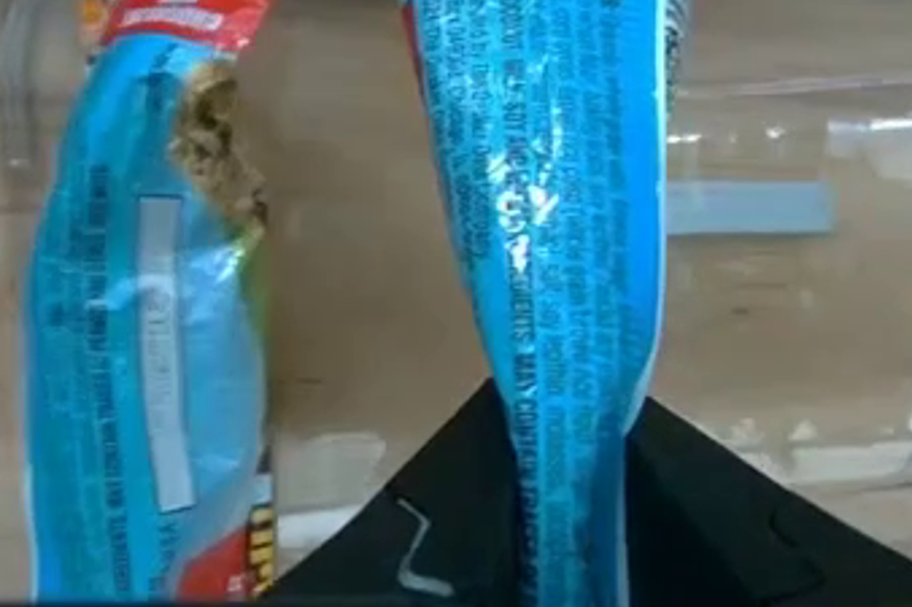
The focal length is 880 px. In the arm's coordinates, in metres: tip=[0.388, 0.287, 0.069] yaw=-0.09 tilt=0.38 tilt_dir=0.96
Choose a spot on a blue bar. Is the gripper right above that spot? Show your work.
Blue bar: pixel (570, 486)
Spot straight below the gripper: (482, 362)
Offset right in the picture ≈ -0.006 m (measured parallel to the ground, though from here the point appears right of the landing spot)
Offset up in the picture ≈ -0.002 m
Picture right, in the arm's axes = (cos(yaw), sin(yaw)) = (cos(-0.09), sin(-0.09)) = (0.996, -0.090)
Picture up, in the arm's axes = (-sin(yaw), cos(yaw)) = (0.090, 0.996)
Move = offset right × picture right + offset up × picture up = -0.006 × (0.996, -0.090) + (-0.002) × (0.090, 0.996) = (-0.006, -0.001) m
New position = tip + move = (0.388, 0.287) + (-0.006, -0.001) = (0.382, 0.286) m
Length of the move = √((-0.006)² + (-0.001)²) = 0.006 m
Lined up (within 0.02 m)? 0.006 < 0.02, so yes
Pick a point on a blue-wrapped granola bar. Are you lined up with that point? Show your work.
Blue-wrapped granola bar: pixel (551, 149)
Spot straight below the gripper: (482, 362)
Offset right in the picture ≈ -0.007 m (measured parallel to the ground, though from here the point appears right of the landing spot)
Offset up in the picture ≈ 0.032 m
Picture right, in the arm's axes = (cos(yaw), sin(yaw)) = (cos(-0.09), sin(-0.09)) = (0.996, -0.090)
Picture up, in the arm's axes = (-sin(yaw), cos(yaw)) = (0.090, 0.996)
Move = offset right × picture right + offset up × picture up = -0.007 × (0.996, -0.090) + 0.032 × (0.090, 0.996) = (-0.004, 0.033) m
New position = tip + move = (0.388, 0.287) + (-0.004, 0.033) = (0.384, 0.320) m
Length of the move = √((-0.004)² + 0.033²) = 0.033 m
Lined up (within 0.02 m)? 0.033 ≥ 0.02, so no
